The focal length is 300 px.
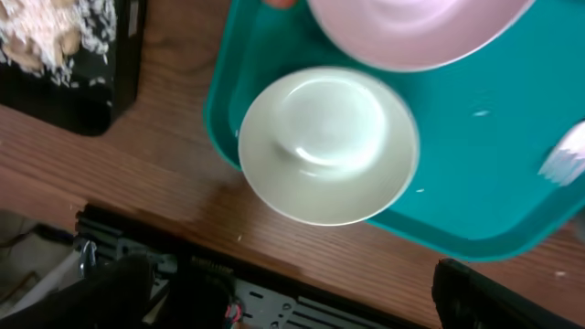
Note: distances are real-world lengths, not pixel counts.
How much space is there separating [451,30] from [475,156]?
10.9cm

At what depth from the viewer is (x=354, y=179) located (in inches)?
9.52

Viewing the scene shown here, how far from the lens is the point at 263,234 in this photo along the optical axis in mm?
309

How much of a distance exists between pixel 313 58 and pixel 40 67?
22.2 centimetres

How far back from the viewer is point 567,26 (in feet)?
0.604

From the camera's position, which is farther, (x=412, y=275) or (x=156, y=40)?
(x=412, y=275)

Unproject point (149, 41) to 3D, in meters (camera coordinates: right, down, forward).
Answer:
(-0.110, -0.094, 0.224)

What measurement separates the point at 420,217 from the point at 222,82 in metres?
0.206

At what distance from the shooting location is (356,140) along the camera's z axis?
0.237m

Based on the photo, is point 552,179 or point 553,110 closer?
point 553,110

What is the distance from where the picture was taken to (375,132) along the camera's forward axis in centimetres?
22.9

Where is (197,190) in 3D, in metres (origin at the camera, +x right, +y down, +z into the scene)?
(-0.094, 0.025, 0.291)

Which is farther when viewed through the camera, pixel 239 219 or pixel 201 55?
pixel 239 219

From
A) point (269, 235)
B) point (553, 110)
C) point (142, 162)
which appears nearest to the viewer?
point (553, 110)

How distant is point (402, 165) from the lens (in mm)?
202

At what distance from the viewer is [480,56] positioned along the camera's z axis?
0.651ft

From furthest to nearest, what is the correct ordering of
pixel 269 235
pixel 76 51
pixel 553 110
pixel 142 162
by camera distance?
1. pixel 269 235
2. pixel 142 162
3. pixel 76 51
4. pixel 553 110

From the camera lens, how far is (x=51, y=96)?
240 millimetres

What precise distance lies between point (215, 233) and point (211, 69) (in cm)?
17.2

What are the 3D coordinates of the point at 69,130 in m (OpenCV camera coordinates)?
(-0.169, -0.026, 0.222)

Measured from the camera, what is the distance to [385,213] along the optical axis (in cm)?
26.5

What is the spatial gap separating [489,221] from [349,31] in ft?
0.703

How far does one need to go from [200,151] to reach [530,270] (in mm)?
338

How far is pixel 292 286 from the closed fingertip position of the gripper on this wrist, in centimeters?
25.7

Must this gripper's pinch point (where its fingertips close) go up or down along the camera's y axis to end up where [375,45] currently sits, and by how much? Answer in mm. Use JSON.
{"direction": "up", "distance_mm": 101}

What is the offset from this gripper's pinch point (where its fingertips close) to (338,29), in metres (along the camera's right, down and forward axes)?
(0.025, -0.107, 0.064)

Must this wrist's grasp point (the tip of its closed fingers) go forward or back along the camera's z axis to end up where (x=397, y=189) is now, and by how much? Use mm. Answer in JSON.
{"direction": "forward", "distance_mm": 110}
